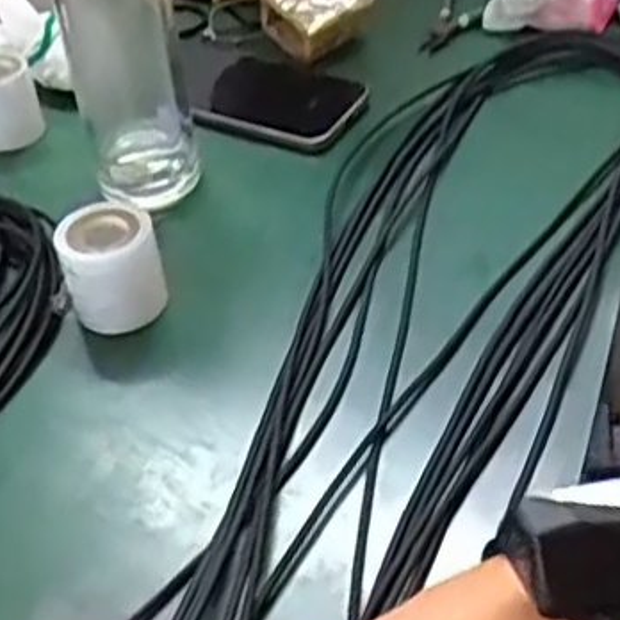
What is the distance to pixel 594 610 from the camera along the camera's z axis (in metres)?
0.304

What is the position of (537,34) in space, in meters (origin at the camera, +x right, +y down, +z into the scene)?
(0.167, -0.203, 0.754)

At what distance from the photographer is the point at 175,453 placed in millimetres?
498

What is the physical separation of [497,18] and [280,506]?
451 millimetres

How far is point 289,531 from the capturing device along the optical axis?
45.5 cm

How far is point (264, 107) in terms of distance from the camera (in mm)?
690

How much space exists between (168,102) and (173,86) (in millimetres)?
12

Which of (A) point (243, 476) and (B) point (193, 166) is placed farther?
(B) point (193, 166)

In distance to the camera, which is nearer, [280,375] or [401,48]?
[280,375]

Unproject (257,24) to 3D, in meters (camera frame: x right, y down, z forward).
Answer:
(-0.040, -0.216, 0.773)

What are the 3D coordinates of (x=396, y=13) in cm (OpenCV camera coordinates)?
(6.3, -21.7, 74.8)

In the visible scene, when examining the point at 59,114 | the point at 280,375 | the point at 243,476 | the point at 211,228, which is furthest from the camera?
the point at 59,114

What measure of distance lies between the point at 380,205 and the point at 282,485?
211mm

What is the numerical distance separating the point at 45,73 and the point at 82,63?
141 mm

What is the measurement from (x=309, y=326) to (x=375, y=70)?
0.305 m

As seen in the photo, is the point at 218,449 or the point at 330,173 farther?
the point at 330,173

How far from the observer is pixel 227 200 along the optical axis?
647 millimetres

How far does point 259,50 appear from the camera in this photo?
0.784m

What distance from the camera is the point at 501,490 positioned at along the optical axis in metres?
0.601

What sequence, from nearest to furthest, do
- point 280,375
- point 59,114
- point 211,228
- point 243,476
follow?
point 243,476
point 280,375
point 211,228
point 59,114

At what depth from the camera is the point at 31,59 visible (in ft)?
2.425

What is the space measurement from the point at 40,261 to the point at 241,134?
0.588 ft

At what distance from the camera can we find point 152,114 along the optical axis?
644mm
